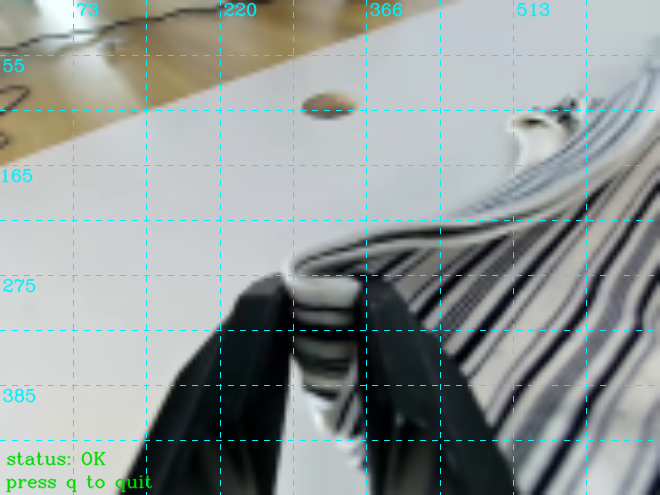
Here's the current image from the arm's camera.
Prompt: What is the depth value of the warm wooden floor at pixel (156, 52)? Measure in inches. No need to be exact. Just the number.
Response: 17

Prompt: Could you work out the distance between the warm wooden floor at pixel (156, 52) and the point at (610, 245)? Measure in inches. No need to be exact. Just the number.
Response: 21

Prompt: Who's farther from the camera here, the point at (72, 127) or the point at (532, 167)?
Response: point at (72, 127)

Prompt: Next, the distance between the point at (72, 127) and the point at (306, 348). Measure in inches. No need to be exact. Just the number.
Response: 14

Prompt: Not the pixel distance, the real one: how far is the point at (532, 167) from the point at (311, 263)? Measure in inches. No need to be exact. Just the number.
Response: 6

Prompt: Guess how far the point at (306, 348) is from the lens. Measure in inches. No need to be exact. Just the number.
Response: 3

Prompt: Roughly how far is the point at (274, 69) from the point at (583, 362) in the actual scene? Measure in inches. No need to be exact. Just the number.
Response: 15

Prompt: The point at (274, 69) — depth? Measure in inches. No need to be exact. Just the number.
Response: 14

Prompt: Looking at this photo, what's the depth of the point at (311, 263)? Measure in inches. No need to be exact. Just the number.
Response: 4

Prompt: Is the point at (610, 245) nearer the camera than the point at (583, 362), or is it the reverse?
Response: point at (583, 362)

